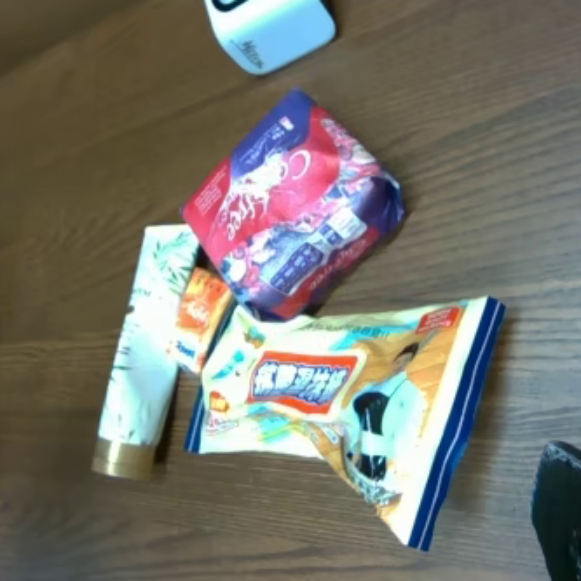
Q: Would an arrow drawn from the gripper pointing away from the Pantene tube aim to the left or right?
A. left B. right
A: B. right
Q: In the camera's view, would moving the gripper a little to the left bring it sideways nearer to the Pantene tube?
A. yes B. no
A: A. yes
